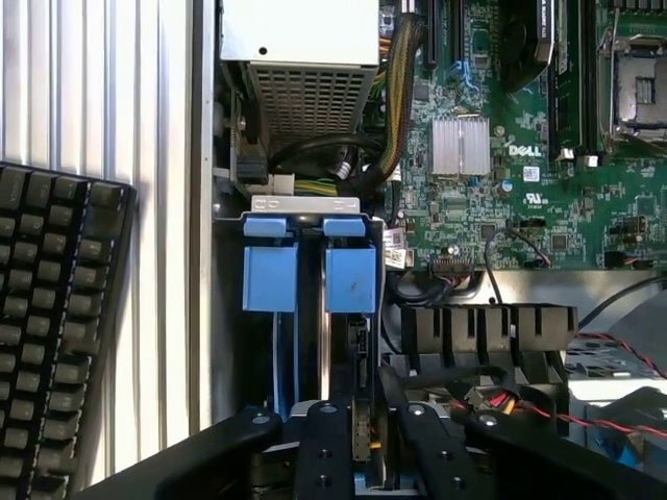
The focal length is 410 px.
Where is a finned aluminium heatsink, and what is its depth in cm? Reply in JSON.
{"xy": [460, 141], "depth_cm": 30.5}
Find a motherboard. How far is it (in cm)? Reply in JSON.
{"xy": [549, 160], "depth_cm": 32.0}
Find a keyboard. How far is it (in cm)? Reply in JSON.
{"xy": [66, 224], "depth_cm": 28.1}
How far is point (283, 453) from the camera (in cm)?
9.7
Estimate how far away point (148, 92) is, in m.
0.324
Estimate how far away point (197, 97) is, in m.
0.154
